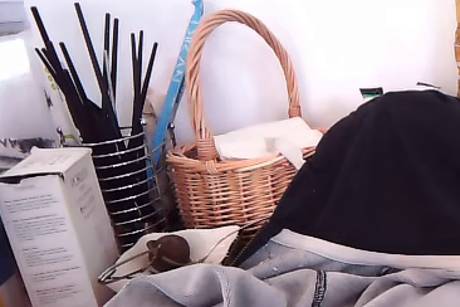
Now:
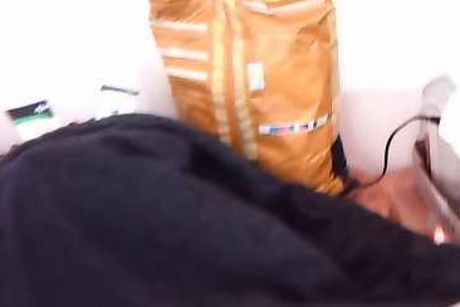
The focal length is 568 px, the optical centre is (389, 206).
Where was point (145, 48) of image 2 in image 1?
[447, 65]
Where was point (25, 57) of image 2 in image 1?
[373, 65]
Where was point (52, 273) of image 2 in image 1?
[385, 171]
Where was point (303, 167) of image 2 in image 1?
out of view
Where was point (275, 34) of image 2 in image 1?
out of view
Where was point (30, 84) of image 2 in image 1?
[371, 84]
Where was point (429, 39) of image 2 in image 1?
out of view
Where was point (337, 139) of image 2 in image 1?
out of view
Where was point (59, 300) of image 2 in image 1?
[384, 190]
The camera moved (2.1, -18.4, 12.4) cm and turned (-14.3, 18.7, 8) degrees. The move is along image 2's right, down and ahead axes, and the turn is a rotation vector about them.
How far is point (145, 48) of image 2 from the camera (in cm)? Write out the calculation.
In image 1: (447, 65)
Lens distortion: small
With the camera's turn undone = (447, 65) rotated by (14.3, -18.7, -8) degrees = (221, -100)
Shift in y = -100 - 48 = -148 px
Pixels from centre = -100 - 206 = -306 px
Depth = (focal length · move down - pixels from centre · move ahead) / shift = (568 · (-18.4) - (-306) · 12.4) / (-148) = (-10451.2 - (-3794.4)) / (-148) = -6656.8 / (-148) = 45.0 cm
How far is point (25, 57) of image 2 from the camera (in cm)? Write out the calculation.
In image 1: (373, 65)
Lens distortion: small
With the camera's turn undone = (373, 65) rotated by (14.3, -18.7, -8) degrees = (131, -99)
Shift in y = -99 - 57 = -156 px
Pixels from centre = -99 - 206 = -305 px
Depth = (focal length · move down - pixels from centre · move ahead) / shift = (568 · (-18.4) - (-305) · 12.4) / (-156) = (-10451.2 - (-3782)) / (-156) = -6669.2 / (-156) = 42.8 cm
